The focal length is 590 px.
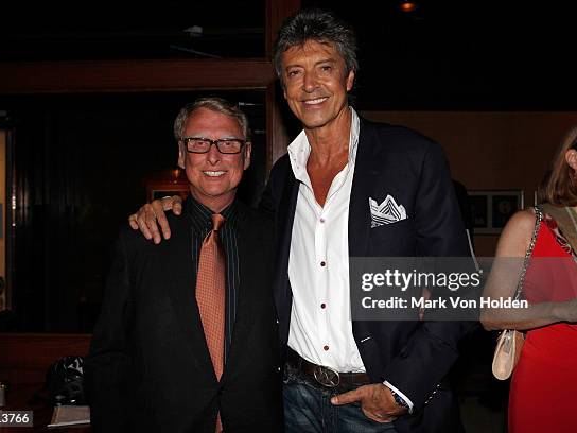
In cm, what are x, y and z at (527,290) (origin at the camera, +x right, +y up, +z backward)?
(86, -27, -211)

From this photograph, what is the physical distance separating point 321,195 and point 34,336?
1745 mm

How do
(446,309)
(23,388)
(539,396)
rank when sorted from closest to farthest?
(446,309)
(539,396)
(23,388)

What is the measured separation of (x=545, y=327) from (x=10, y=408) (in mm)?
2144

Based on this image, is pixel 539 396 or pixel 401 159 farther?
pixel 539 396

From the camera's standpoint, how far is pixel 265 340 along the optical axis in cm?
191

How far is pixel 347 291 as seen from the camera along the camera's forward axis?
1811mm

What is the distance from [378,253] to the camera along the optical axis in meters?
1.75

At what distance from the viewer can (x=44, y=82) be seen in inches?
112

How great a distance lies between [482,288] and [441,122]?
5.30 meters

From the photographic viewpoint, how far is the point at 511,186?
7.08m

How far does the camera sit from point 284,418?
2.01m

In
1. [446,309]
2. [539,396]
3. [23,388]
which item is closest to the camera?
[446,309]

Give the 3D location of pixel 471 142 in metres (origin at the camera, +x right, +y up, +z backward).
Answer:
(2.22, 0.89, -7.11)

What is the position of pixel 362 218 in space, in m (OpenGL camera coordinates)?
(0.22, 0.00, -1.77)

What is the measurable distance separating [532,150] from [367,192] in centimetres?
597

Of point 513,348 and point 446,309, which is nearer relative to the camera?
point 446,309

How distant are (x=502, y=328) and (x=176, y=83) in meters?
1.81

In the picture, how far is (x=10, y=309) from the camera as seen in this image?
4.96m

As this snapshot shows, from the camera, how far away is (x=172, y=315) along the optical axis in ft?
6.07

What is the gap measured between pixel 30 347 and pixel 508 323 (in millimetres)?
2183

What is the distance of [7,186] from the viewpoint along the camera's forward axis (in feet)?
17.0
